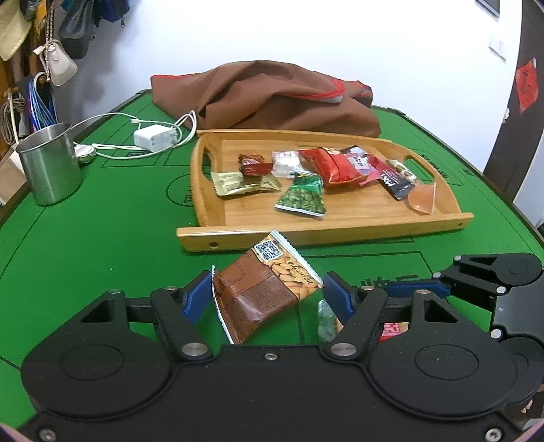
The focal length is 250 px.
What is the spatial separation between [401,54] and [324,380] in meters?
1.083

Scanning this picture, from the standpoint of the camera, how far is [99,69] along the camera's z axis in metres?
0.678

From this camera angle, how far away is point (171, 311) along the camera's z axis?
0.262ft

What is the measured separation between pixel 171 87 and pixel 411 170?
2.039 ft

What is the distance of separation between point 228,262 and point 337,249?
109 mm

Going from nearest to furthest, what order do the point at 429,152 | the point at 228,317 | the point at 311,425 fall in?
the point at 311,425
the point at 228,317
the point at 429,152

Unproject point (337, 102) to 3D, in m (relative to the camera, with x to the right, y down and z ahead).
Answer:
(0.125, -0.210, 0.434)

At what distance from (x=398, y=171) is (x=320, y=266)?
0.226m

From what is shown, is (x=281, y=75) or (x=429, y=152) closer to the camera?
(x=281, y=75)

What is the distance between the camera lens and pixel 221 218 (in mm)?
249

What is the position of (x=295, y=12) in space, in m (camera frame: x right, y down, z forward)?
(0.083, -0.684, 0.654)

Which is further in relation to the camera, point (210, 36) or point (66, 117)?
point (66, 117)

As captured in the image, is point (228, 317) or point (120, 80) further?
point (120, 80)

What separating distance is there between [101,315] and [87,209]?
9.85 inches

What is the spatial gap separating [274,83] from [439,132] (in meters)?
0.987

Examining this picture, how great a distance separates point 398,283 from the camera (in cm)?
18.9

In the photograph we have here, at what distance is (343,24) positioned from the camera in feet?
2.242

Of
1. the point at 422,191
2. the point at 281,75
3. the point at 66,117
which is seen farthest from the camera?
the point at 66,117

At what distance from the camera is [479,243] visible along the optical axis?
0.281 metres

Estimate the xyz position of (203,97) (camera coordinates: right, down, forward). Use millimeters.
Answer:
(-118, -206, 403)

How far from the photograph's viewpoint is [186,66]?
0.744 metres

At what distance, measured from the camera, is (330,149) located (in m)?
0.328

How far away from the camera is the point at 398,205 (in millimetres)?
309
